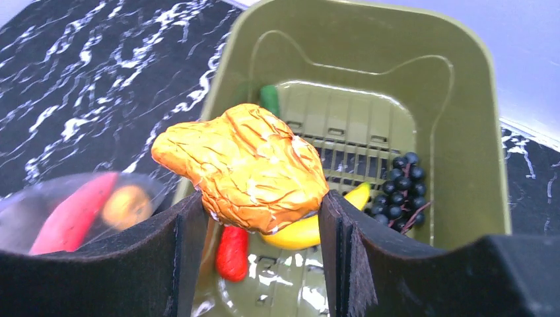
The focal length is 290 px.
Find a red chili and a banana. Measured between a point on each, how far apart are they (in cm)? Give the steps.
Red chili: at (232, 262), depth ≈ 31.7 cm
Banana: at (298, 237), depth ≈ 33.6 cm
Gap across the image ≈ 7.8 cm
Depth gap = 33.6 - 31.7 = 1.9 cm
Total distance = sqrt(gap across the image^2 + depth gap^2) = sqrt(7.8^2 + 1.9^2) = 8.0 cm
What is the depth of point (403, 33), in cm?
34.0
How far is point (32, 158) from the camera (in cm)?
43.0
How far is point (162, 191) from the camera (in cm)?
41.1
